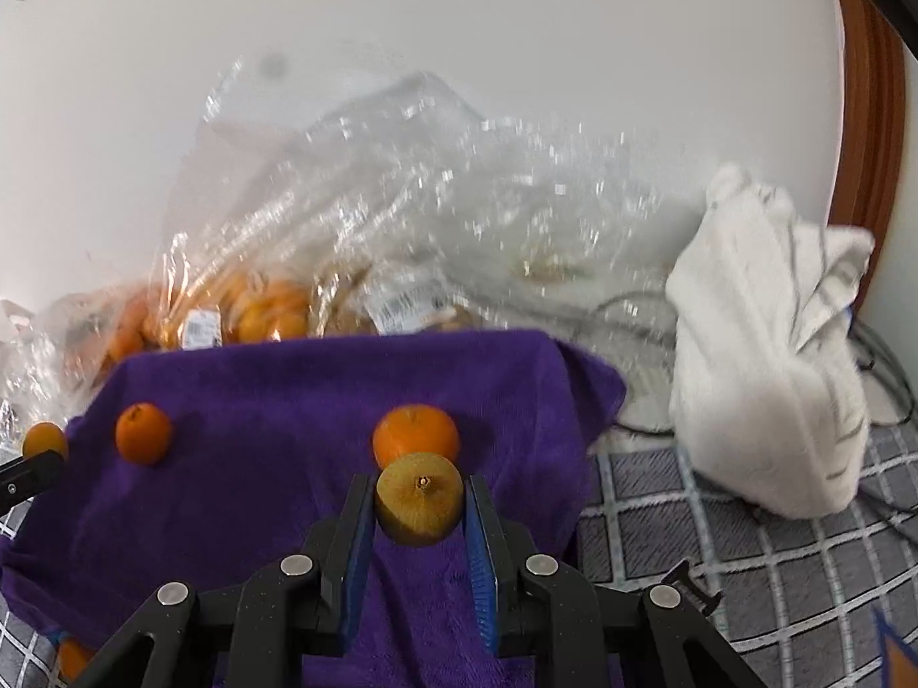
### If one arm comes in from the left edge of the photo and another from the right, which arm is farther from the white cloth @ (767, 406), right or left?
left

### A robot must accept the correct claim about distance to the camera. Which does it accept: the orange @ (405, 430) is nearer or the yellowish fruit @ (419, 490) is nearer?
the yellowish fruit is nearer

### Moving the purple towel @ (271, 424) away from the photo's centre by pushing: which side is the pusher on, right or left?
right

